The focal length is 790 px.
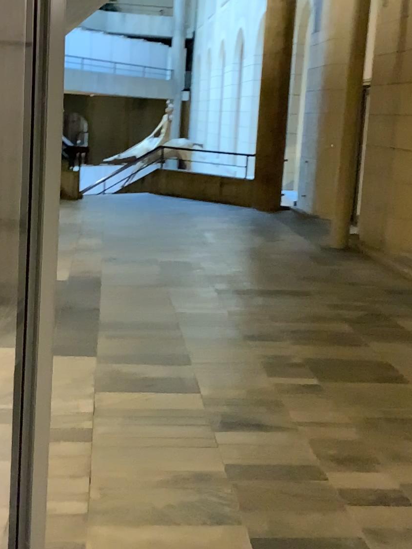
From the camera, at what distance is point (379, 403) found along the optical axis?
4.50m

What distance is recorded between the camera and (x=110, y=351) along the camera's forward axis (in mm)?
5042

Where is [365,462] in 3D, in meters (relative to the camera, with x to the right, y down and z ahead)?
(0.74, 0.87, 3.74)

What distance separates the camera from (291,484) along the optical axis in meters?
3.47

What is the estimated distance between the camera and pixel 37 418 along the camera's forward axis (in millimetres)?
1862

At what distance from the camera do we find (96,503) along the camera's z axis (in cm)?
321

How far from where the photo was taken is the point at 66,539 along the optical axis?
2.94 m

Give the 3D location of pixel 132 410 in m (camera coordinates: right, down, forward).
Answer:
(-0.38, 0.71, 4.18)

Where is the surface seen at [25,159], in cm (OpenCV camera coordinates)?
(-40, -26, 174)

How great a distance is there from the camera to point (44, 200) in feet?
5.72

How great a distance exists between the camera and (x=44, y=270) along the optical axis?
1.78 metres

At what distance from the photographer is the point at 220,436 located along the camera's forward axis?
3930 mm
